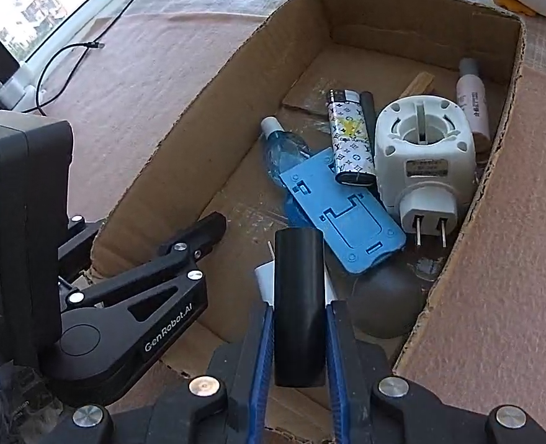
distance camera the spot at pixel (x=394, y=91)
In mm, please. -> 255 mm.
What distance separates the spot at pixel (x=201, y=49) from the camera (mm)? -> 364 mm.
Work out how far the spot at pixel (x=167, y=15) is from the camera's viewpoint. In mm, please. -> 435 mm.
